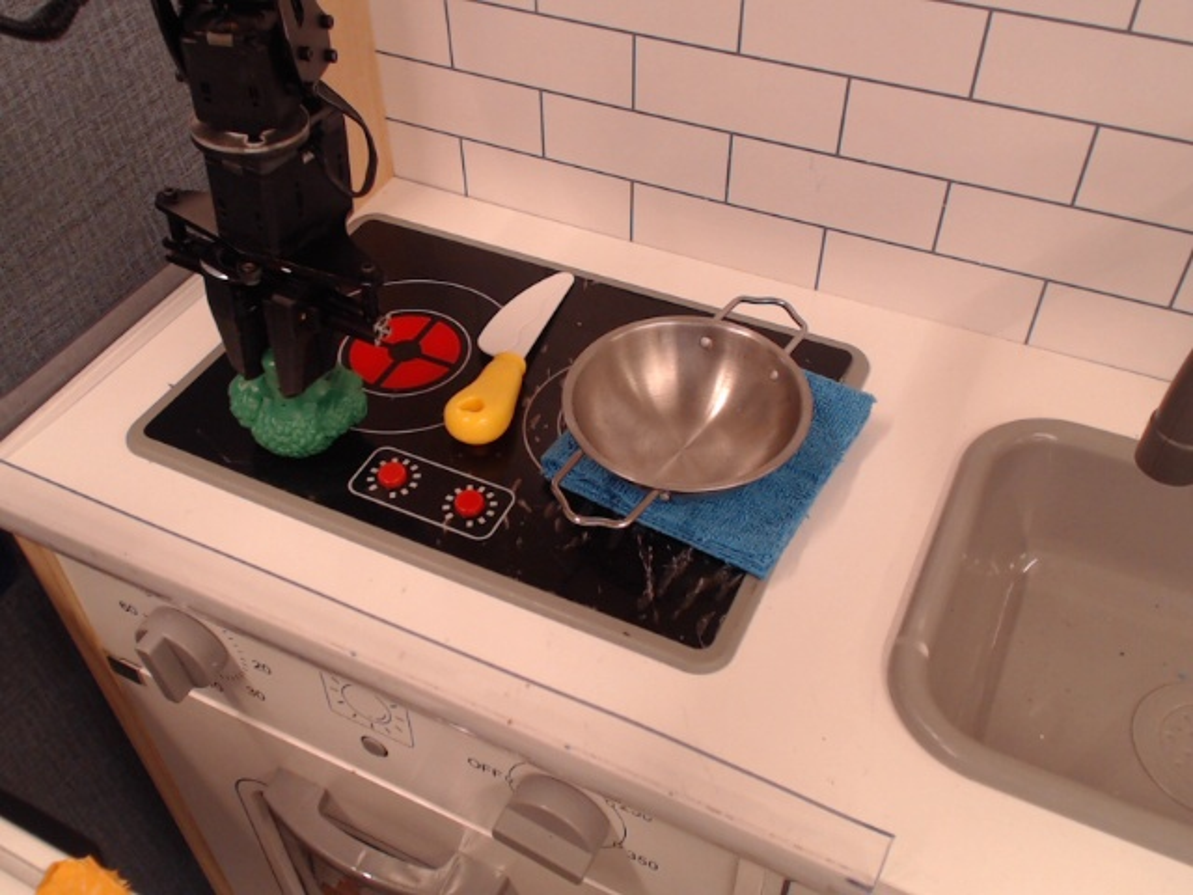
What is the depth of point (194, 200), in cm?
42.8
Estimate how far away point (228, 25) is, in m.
0.36
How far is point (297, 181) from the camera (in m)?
0.40
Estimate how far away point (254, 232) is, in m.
0.40
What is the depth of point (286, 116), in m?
0.38
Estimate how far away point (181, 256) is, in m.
0.44
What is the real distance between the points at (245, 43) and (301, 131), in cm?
3.4
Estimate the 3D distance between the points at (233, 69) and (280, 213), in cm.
5.1
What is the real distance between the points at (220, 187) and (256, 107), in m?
0.04
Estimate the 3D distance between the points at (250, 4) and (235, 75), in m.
0.03
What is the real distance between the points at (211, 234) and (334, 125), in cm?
6.0
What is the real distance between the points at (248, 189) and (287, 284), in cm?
4.4
